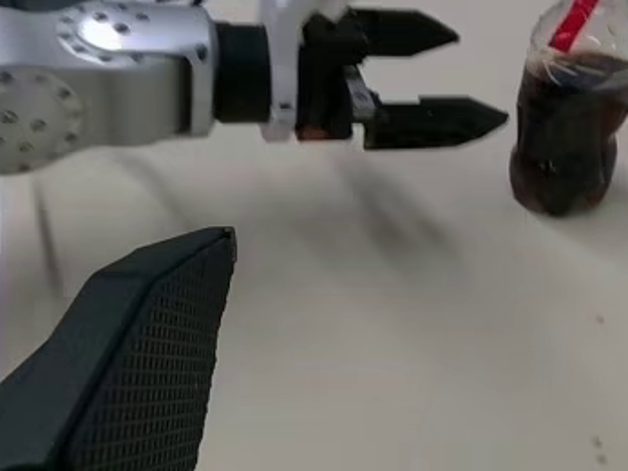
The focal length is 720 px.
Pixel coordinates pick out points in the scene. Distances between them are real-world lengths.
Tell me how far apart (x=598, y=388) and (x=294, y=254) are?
16.4cm

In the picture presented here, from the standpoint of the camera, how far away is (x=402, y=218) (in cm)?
40.2

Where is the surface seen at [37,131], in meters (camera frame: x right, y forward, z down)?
(-0.113, 0.307, -0.043)

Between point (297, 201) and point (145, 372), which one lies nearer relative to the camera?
point (145, 372)

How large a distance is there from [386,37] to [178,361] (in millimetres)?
318

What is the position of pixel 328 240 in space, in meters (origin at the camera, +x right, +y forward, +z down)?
(0.009, 0.390, 0.002)

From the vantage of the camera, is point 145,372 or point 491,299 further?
point 491,299

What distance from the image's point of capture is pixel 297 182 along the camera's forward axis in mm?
431

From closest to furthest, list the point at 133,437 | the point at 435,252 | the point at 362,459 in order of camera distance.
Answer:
the point at 133,437, the point at 362,459, the point at 435,252

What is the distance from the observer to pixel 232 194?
0.42 metres

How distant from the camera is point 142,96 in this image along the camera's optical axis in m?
0.32

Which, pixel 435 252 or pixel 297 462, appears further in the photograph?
pixel 435 252

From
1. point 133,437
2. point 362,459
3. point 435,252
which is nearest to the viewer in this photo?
point 133,437

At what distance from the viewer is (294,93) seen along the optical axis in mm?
321

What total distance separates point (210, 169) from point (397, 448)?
0.22 metres

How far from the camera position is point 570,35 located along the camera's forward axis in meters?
0.33

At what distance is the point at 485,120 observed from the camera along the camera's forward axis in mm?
333

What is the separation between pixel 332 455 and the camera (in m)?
0.29

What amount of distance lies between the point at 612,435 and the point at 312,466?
0.12 m

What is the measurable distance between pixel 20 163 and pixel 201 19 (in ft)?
0.32

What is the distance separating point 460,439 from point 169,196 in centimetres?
22.0

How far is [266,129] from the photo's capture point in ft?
1.12

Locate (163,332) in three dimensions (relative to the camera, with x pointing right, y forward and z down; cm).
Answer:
(-1.5, 7.8, 1.0)
